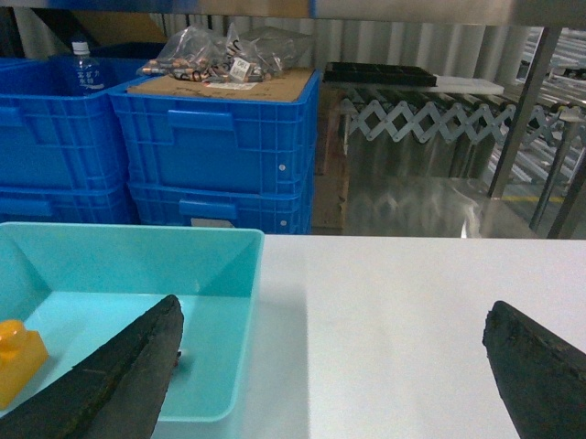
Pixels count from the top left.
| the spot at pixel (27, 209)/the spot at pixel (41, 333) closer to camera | The spot at pixel (41, 333). |
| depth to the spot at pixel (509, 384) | 9 cm. |
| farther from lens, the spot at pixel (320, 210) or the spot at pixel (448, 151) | The spot at pixel (448, 151). |
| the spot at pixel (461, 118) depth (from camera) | 149 cm. |
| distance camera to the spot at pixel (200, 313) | 44 cm. |
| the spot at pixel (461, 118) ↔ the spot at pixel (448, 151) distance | 77 cm. |
